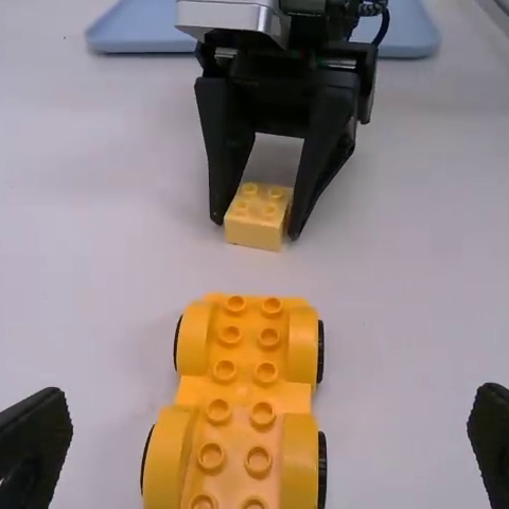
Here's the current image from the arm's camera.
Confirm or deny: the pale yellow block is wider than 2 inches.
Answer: no
